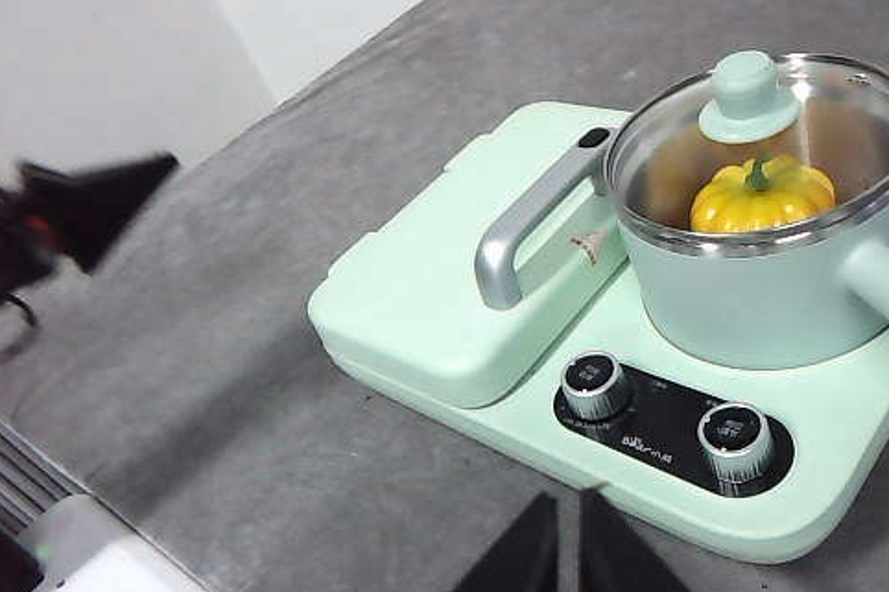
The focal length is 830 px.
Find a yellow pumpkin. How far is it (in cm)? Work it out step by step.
Location: (757, 194)
Edges: (692, 203), (831, 182)
Apparent size = √((831 − 692)² + (203 − 182)²) = 141 px
Physical size ≈ 7.4 cm
Distance = focal length × physical size ÷ apparent size = 830 × 7.4 ÷ 141 = 43.6 cm
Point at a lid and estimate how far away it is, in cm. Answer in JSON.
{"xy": [817, 133], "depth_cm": 44.9}
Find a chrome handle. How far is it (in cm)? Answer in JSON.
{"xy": [580, 165], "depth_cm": 48.5}
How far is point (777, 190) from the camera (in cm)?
44.7
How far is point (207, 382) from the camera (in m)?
0.651
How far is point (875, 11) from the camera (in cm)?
74.9
